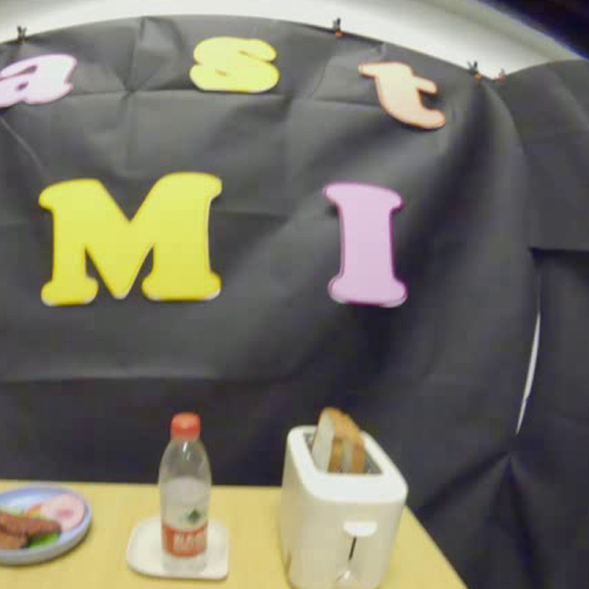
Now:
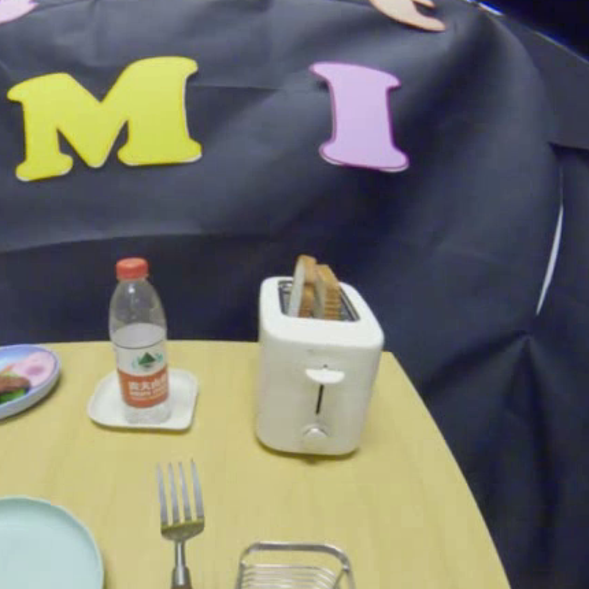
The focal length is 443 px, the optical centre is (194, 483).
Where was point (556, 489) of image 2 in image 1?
out of view
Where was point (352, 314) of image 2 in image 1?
[375, 468]
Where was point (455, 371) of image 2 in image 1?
[447, 496]
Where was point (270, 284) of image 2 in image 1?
[296, 436]
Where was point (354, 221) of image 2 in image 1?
[355, 357]
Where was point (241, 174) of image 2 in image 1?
[257, 314]
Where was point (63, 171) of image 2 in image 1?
[88, 299]
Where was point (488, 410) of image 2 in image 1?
[477, 528]
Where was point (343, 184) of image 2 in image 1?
[346, 320]
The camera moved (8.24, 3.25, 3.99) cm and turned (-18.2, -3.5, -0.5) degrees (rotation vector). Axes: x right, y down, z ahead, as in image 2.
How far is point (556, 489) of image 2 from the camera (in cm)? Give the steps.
Same point in image 1: out of view, so can't triangulate
Depth by eye ≈ 64.7 cm
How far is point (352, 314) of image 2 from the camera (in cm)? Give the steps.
Same point in image 1: (375, 468)
Lens distortion: too large to triangulate
Depth by eye ≈ 43.0 cm
